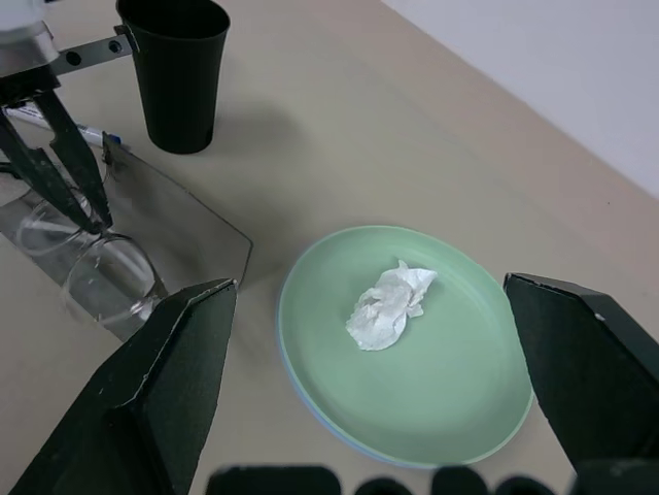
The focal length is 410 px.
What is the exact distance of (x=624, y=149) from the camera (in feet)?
1.833

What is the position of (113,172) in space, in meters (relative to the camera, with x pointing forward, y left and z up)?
(0.295, 0.154, 0.055)

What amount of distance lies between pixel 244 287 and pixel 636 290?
402 mm

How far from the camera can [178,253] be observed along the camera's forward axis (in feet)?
0.990

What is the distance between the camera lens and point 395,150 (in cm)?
45.2

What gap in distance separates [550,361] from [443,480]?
0.152 feet

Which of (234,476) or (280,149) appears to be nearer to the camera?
(234,476)

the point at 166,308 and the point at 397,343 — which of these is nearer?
the point at 166,308

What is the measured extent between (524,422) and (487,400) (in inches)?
1.23

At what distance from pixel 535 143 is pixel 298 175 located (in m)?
0.344

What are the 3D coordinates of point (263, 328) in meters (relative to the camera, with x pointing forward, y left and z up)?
(0.288, 0.043, -0.057)

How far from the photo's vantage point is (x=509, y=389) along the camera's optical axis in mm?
295

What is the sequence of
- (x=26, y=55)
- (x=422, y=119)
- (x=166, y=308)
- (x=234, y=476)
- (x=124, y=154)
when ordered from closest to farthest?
1. (x=234, y=476)
2. (x=166, y=308)
3. (x=26, y=55)
4. (x=124, y=154)
5. (x=422, y=119)

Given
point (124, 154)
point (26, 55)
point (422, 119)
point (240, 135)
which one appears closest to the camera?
point (26, 55)

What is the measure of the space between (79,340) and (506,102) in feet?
1.924

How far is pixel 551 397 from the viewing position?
0.084 m

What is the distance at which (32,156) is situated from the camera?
205 millimetres

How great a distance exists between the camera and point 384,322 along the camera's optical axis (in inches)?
11.76

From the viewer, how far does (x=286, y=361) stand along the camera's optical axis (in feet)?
0.861

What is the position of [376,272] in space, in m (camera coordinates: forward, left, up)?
(0.331, -0.043, -0.021)

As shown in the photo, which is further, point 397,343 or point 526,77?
point 526,77

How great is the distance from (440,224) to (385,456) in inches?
9.05

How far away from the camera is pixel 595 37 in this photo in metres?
0.524
